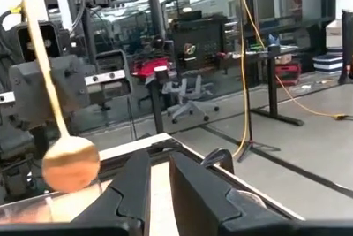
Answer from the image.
How far are the pincers' tips from the gold spoon at pixel <70, 162> in m?
Answer:
0.156 m
